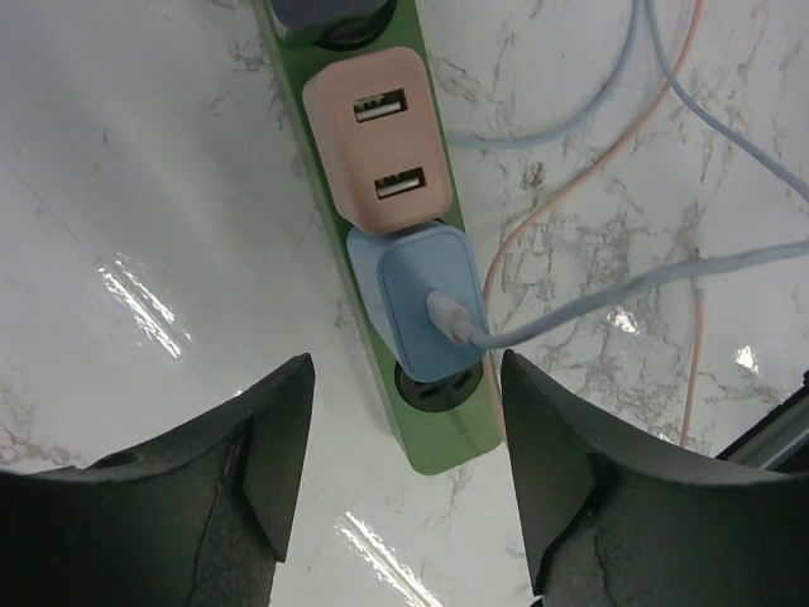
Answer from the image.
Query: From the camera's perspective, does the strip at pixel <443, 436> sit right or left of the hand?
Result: Right
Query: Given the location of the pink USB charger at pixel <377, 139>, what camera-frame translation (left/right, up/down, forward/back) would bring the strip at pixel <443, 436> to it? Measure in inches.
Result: Left 0.8 in, up 3.6 in and back 3.6 in
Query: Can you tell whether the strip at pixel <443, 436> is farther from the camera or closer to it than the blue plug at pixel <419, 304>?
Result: Farther
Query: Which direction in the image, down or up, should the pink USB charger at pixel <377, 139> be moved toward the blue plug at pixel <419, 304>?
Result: Down
